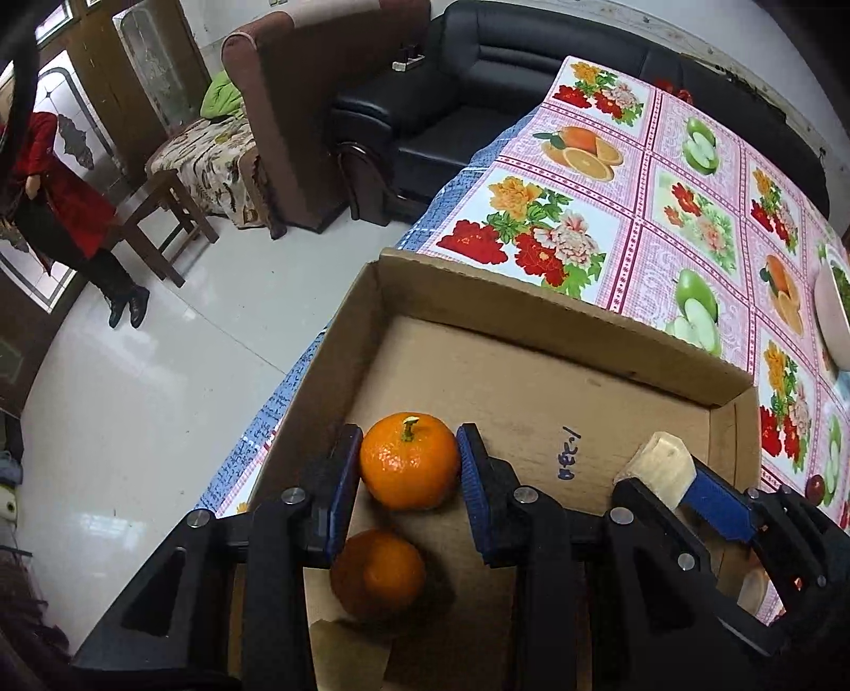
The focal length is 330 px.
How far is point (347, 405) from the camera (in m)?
0.14
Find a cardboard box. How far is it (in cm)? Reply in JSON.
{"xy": [452, 342], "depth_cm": 15.2}
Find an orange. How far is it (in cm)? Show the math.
Position in the image: (408, 452)
Opposite edges: (360, 463), (459, 458)
Span in the image = sqrt((459 - 360)**2 + (463 - 458)**2) = 99 px
True span ~ 3.3 cm
Distance from the camera = focal length * true span / span in the image = 330 * 3.3 / 99 = 11.0 cm
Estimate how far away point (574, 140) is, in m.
0.23
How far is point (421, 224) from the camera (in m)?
0.20
